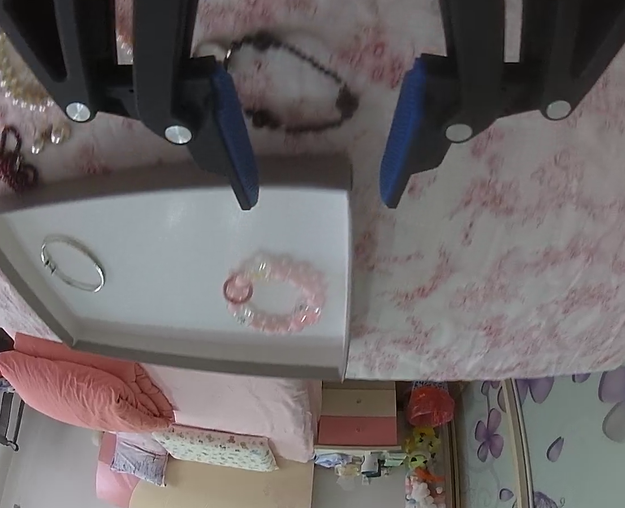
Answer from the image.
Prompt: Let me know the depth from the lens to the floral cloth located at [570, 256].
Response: approx. 21.4 cm

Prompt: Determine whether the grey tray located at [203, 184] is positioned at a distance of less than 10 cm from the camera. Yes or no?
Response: no

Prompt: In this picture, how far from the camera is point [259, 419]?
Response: approx. 136.6 cm

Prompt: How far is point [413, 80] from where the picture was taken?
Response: approx. 7.0 cm

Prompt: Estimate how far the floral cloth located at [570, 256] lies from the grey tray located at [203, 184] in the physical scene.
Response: approx. 26.0 cm

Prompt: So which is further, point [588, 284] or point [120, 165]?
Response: point [588, 284]

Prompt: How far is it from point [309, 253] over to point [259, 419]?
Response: approx. 135.1 cm

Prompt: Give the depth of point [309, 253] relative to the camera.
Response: approx. 23.9 cm

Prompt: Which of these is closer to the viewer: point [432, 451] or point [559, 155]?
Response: point [559, 155]

